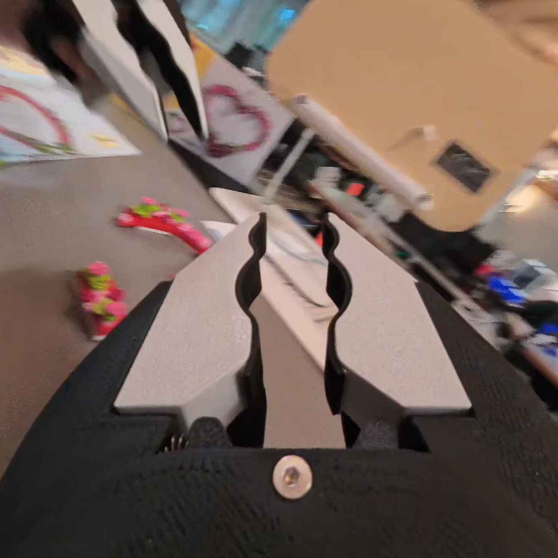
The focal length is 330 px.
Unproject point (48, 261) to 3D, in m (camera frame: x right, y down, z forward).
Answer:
(-0.142, -0.013, 0.214)

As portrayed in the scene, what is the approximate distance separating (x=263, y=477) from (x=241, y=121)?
1.730 ft

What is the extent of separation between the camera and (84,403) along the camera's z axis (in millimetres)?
69

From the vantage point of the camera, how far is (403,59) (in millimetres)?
382

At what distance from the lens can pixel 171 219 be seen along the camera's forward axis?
1.002ft

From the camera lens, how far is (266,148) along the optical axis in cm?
52.5

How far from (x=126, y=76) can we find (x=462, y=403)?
218 millimetres

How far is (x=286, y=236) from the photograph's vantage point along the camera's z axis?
46.7 centimetres

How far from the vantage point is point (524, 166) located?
385 mm

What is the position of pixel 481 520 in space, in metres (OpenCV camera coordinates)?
(0.028, 0.032, 0.048)

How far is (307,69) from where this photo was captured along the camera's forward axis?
1.292 feet

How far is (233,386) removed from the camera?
7.3 centimetres

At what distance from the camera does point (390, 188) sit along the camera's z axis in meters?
0.400

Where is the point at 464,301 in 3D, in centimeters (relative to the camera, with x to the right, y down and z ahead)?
(98.3, 10.5, 173.7)
